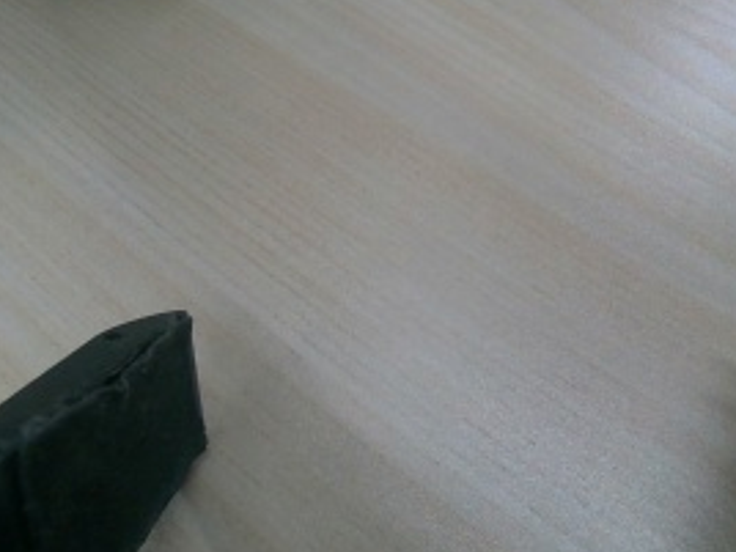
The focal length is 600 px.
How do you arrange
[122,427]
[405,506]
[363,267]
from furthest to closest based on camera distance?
[363,267]
[405,506]
[122,427]

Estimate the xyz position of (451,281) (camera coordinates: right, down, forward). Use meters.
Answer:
(0.016, 0.001, 0.110)

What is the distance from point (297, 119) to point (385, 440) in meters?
0.072

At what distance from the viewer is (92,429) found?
0.065 m

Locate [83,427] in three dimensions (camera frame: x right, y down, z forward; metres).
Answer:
(-0.029, 0.015, 0.063)

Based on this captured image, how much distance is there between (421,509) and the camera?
9.2 centimetres

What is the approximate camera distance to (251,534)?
0.305ft

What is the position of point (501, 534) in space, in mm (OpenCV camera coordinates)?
(21, 40, 89)

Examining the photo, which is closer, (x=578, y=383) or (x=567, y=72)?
(x=578, y=383)

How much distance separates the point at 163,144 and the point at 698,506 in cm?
12.2

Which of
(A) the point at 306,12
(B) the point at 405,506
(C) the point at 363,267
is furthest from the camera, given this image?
(A) the point at 306,12

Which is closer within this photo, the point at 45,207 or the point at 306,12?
the point at 45,207

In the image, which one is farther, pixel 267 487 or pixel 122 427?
pixel 267 487

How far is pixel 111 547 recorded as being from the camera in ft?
0.224

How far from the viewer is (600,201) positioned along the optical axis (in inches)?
4.54

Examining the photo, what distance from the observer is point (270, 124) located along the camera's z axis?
0.432 feet

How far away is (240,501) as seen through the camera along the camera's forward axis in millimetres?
96

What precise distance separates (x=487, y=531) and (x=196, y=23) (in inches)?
5.12

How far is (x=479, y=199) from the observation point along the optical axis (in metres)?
0.118

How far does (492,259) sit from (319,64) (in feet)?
0.207

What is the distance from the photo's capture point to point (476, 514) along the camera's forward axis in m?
0.091

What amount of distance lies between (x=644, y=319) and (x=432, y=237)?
0.042m

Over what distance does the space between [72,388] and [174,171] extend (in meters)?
0.071
